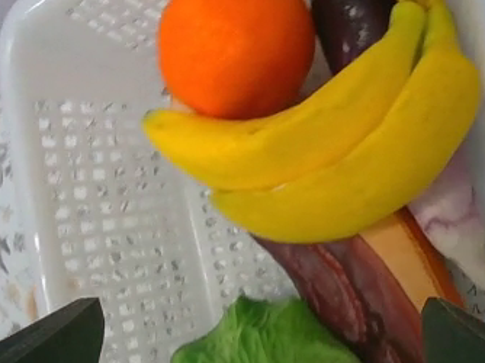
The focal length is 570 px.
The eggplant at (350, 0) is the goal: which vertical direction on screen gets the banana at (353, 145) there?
Up
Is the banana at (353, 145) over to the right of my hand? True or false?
True
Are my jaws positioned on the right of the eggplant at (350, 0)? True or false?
False
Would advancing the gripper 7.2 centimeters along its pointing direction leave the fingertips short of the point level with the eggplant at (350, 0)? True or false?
True
